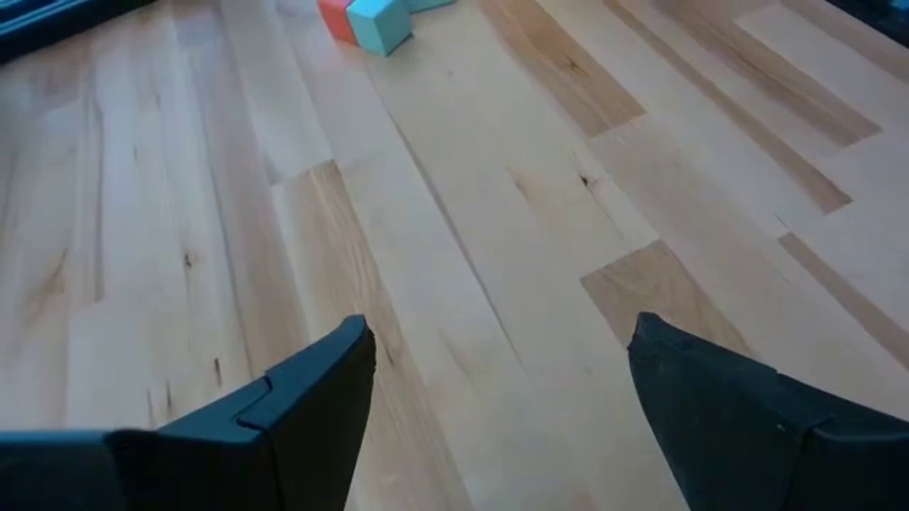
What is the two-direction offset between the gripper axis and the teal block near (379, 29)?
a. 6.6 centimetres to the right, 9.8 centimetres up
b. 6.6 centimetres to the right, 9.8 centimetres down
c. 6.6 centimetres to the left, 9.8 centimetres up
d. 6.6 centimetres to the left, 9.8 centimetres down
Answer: c.
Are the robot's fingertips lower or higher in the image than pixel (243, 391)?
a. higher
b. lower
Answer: a.
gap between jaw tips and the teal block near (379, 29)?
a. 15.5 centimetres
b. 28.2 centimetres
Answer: b.
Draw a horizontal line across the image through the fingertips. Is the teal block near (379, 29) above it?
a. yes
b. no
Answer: a.
